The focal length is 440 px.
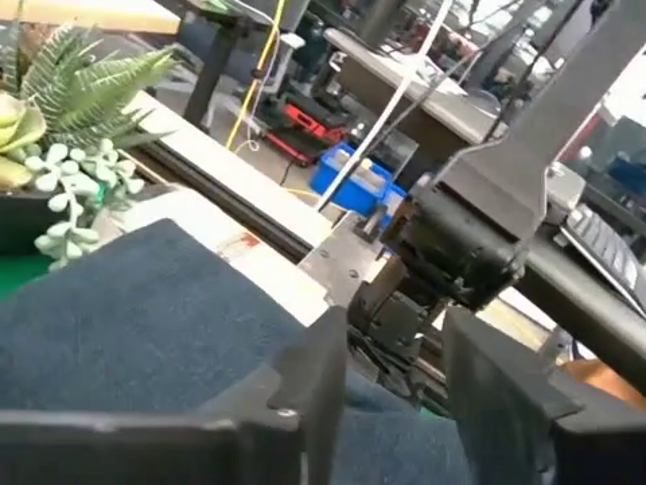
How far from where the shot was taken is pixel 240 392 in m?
0.06

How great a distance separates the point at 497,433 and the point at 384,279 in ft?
0.81

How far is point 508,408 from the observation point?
0.07 metres

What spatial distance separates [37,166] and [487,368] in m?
0.23

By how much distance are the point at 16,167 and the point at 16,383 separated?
4.75 inches

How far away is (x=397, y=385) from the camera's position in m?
0.31

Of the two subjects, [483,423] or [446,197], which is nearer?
[483,423]

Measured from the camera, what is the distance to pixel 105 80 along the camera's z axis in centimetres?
23.6

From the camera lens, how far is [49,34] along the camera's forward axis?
0.759ft

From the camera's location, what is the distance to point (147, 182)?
37.7 centimetres

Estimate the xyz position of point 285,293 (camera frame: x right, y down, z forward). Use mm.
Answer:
(-24, 33, 286)

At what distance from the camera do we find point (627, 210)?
2.87 m

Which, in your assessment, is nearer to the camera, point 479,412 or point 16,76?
point 479,412

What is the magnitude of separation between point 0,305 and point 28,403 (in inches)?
1.51

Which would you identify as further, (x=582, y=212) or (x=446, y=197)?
(x=582, y=212)

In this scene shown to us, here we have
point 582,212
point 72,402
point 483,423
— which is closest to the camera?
point 483,423

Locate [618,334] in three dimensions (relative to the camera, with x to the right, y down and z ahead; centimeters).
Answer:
(36.8, 11.5, 51.9)

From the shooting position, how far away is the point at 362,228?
45.7 cm

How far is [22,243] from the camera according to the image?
0.770ft

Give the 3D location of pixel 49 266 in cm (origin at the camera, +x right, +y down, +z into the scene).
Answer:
(-15.3, 1.3, 25.0)

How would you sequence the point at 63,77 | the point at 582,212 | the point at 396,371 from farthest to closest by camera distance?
the point at 582,212
the point at 396,371
the point at 63,77

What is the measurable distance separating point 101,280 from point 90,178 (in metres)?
0.08
